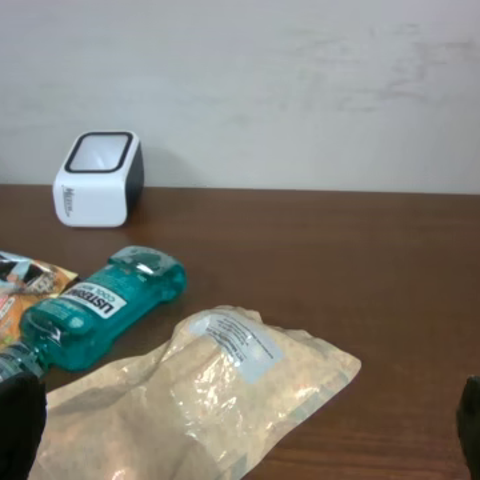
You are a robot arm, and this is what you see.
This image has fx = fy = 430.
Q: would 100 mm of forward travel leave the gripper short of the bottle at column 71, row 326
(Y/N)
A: Y.
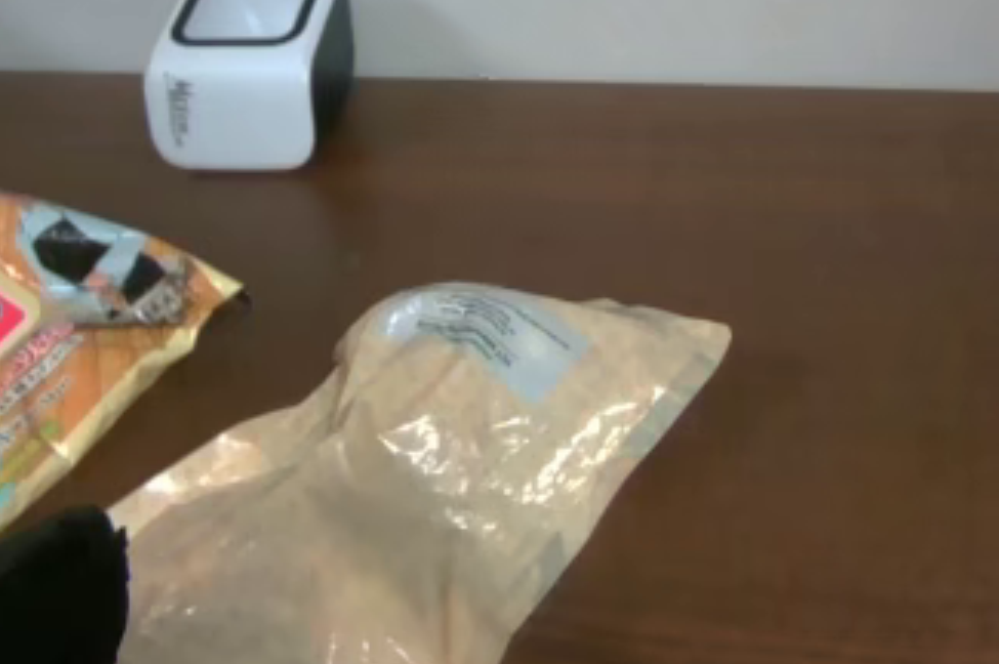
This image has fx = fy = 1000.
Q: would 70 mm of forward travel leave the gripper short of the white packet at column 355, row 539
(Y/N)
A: Y.
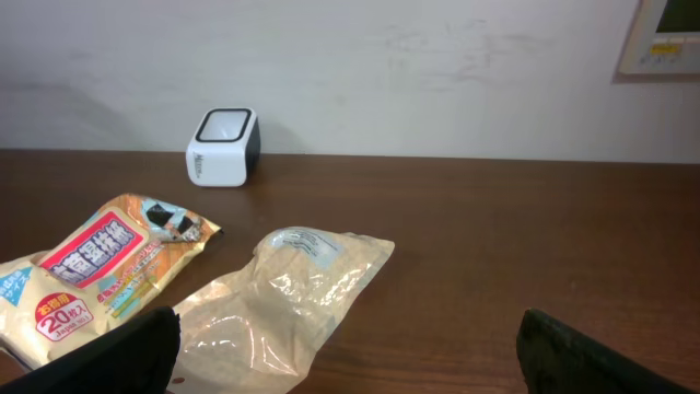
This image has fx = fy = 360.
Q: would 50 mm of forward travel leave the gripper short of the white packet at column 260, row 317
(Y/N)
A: Y.
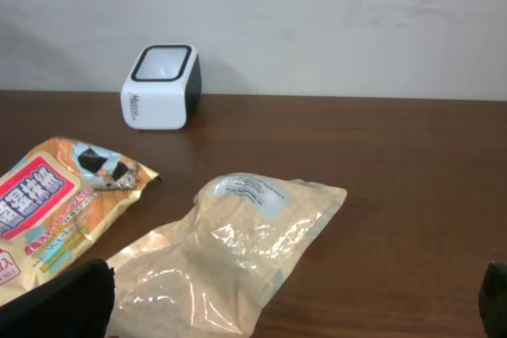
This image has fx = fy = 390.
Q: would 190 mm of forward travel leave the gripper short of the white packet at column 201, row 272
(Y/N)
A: N.
